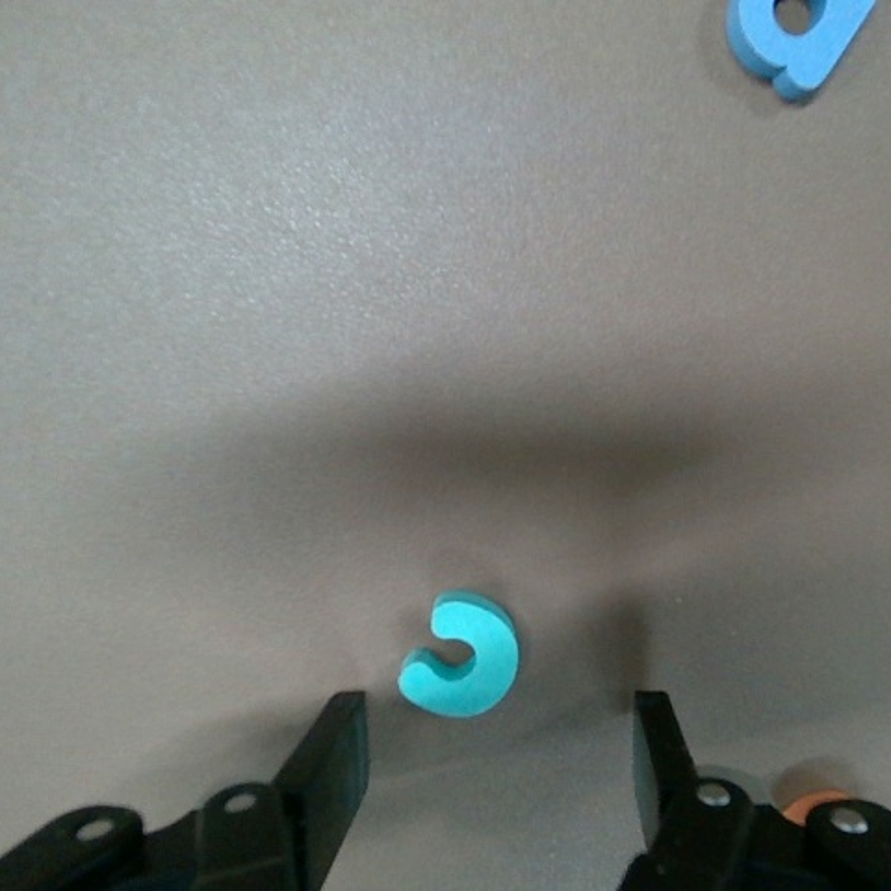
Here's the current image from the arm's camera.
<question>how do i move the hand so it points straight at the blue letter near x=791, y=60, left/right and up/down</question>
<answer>5.7 cm to the right and 13.8 cm up.</answer>
